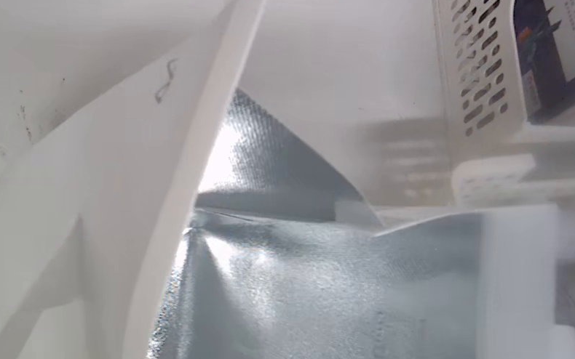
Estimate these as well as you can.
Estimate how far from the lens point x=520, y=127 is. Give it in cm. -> Maybe 44.6 cm.
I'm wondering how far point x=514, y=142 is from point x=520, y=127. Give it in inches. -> They're about 0.4 in apart.
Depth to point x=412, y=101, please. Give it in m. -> That's 0.534 m.
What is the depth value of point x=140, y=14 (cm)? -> Roughly 49.1 cm from the viewpoint.
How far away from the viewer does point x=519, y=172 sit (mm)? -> It's roughly 450 mm from the lens.
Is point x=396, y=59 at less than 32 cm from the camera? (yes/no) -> No.
